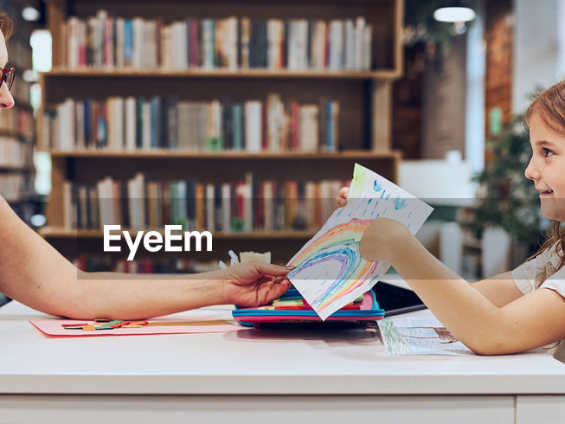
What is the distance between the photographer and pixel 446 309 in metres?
0.97

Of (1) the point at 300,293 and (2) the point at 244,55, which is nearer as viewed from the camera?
(1) the point at 300,293

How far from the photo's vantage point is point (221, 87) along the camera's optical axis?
3.73 meters

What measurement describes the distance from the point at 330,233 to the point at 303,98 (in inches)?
109

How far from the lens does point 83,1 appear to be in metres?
3.61

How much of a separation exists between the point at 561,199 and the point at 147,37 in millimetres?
2696

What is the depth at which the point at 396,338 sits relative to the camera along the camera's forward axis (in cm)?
107

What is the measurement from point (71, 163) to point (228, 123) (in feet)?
2.56

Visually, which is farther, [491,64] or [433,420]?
[491,64]

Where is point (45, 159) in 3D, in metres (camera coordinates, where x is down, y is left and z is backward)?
(-0.56, 2.55, -8.22)

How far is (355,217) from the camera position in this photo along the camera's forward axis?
1.03 metres

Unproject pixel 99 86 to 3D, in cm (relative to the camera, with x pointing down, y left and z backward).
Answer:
(-59, 87, -367)

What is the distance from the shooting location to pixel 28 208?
22.4ft

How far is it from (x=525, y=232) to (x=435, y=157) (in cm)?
403

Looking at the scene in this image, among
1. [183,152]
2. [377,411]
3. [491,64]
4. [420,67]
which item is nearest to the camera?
[377,411]

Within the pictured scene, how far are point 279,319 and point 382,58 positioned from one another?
2.84m

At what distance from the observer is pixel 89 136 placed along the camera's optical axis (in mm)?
3524

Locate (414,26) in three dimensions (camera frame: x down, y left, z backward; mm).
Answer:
(-1581, -1117, -6742)

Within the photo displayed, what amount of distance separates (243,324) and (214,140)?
8.08 ft

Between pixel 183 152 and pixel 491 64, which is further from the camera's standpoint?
pixel 491 64

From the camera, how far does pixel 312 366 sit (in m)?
0.91

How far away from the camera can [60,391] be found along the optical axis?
84cm

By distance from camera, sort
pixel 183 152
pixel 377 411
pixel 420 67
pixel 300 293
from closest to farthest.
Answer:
pixel 377 411 → pixel 300 293 → pixel 183 152 → pixel 420 67
